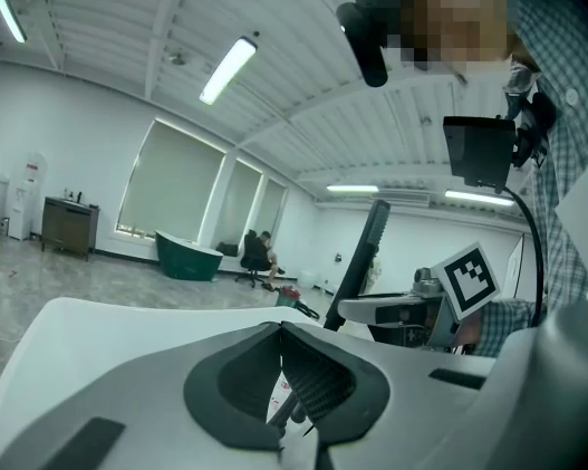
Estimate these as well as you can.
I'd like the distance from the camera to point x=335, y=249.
488.5 cm

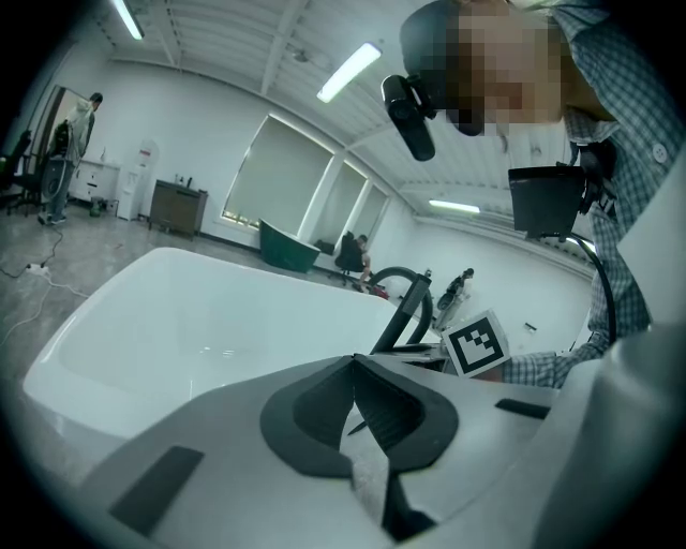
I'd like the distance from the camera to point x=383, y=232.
453.1 cm

